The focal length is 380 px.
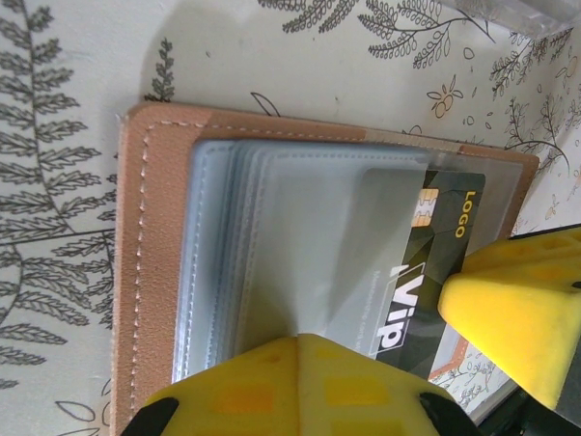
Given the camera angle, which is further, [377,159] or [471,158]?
[471,158]

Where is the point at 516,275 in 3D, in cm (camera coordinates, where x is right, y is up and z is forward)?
(6.8, -1.7, 11.2)

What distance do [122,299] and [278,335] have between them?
3.7cm

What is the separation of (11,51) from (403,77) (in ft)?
0.284

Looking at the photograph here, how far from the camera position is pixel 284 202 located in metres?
0.075

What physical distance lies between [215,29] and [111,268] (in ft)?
0.159

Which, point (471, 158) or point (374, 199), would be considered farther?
point (471, 158)

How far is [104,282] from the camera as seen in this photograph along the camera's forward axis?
0.235 ft

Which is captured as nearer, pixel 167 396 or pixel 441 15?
pixel 167 396

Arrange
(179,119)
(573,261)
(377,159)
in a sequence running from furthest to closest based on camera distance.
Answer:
(573,261) > (377,159) > (179,119)

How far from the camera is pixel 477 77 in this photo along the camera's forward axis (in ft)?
0.401

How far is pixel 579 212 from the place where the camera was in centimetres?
26.3

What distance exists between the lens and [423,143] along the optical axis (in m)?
0.114

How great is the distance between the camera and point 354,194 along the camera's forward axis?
0.288ft

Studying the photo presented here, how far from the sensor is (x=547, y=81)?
0.155 m

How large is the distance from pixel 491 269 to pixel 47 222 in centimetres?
12.3

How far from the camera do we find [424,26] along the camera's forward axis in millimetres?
99

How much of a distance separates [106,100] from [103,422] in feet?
0.228

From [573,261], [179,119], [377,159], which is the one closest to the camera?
[179,119]

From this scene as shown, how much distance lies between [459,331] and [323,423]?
0.085 meters

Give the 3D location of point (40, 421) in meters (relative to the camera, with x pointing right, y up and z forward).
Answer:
(-0.050, -0.040, 0.074)

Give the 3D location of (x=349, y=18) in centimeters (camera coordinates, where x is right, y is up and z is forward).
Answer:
(1.3, 4.5, 8.3)

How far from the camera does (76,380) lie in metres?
0.076
